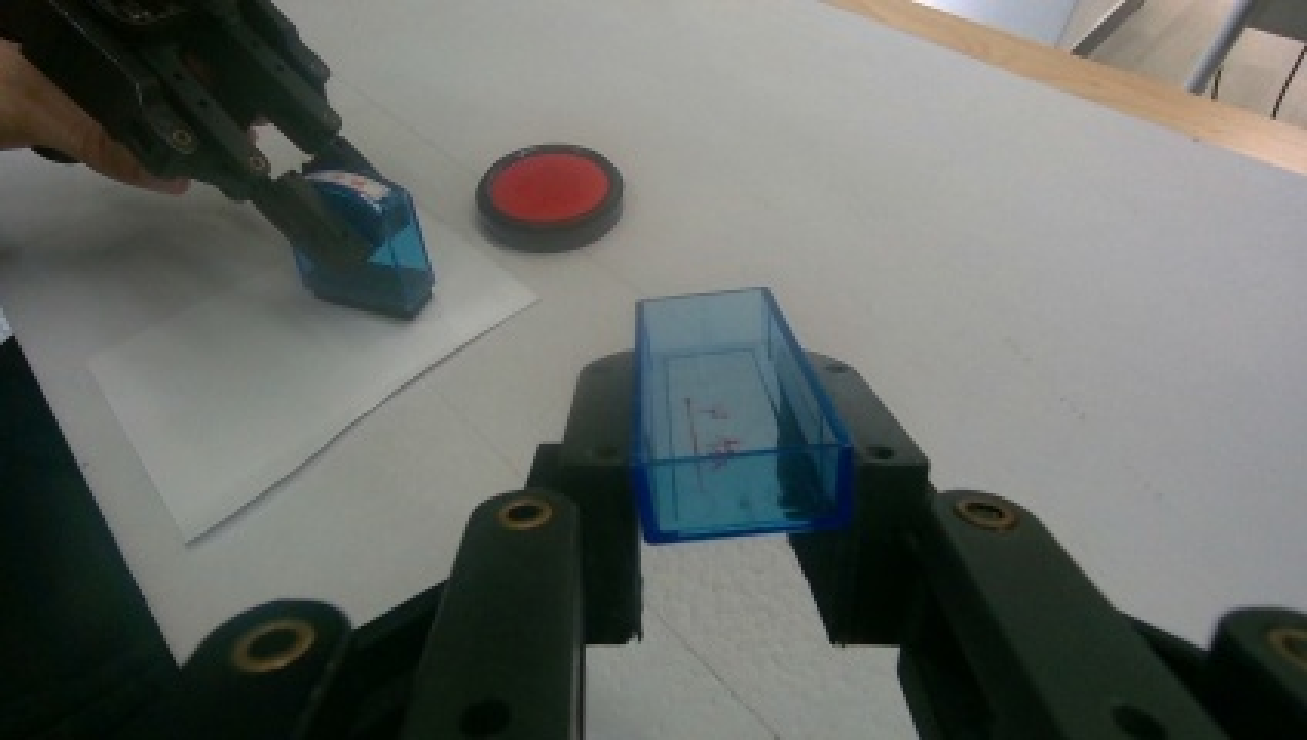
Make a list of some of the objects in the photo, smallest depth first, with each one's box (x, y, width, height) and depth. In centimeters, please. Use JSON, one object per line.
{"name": "white paper sheet", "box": [89, 219, 444, 324], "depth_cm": 25.1}
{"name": "red button", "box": [490, 154, 120, 71], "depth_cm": 31.4}

